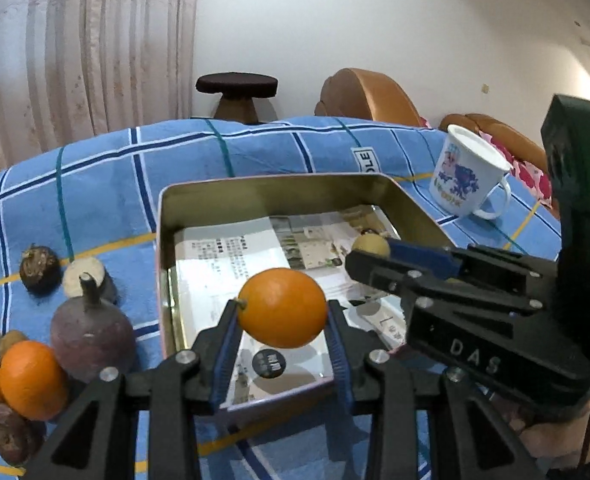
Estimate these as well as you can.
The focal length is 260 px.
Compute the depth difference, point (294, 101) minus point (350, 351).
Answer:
That's about 82.8 in.
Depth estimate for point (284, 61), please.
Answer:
I'd say 75.1 in.
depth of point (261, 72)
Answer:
Its depth is about 77.6 in.
